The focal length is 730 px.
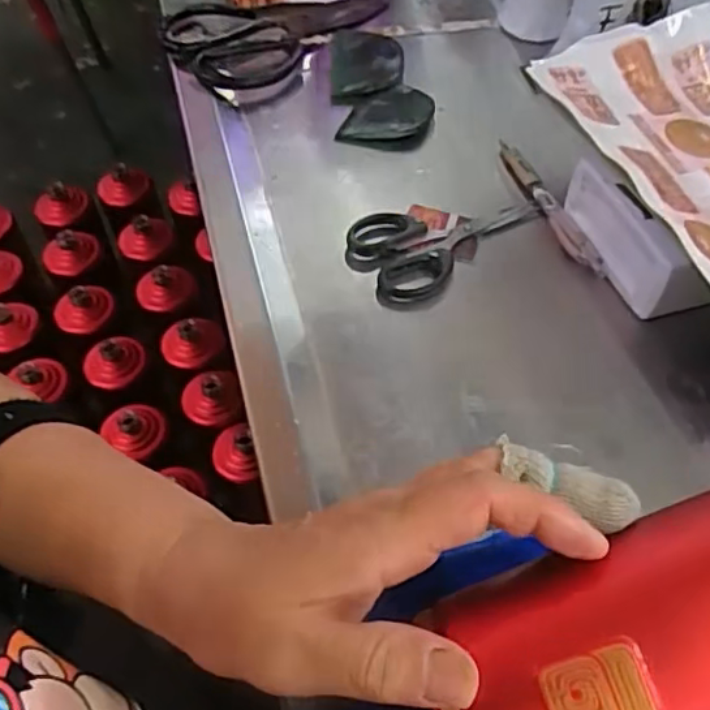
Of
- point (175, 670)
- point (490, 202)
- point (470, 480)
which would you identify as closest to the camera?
point (470, 480)

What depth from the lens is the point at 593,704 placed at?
0.196 m

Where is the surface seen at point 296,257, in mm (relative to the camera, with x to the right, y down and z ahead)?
(-35, -59, 464)

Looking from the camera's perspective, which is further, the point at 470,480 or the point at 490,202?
the point at 490,202

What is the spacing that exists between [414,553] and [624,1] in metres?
0.499

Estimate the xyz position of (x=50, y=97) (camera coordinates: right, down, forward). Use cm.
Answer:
(-62.5, -52.5, 160.3)

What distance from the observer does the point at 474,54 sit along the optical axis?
2.041ft

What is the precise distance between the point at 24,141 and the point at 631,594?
1682mm

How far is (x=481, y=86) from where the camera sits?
0.599 metres

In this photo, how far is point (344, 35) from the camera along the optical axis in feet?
2.001

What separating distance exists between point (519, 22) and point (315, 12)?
16.9 centimetres

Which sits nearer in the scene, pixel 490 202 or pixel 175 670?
pixel 175 670

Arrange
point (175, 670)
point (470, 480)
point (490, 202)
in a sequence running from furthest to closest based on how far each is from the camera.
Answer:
point (490, 202), point (175, 670), point (470, 480)

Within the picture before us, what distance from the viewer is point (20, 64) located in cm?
162.7

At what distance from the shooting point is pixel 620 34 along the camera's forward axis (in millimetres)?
512

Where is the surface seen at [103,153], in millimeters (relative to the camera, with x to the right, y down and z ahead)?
(-499, -397, 1539)

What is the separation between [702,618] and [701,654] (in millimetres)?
11

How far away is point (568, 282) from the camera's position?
46.6cm

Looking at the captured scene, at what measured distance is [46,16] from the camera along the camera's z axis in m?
1.444

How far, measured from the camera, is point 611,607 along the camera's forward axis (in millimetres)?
216

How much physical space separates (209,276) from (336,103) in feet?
1.647

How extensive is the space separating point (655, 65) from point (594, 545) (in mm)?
409
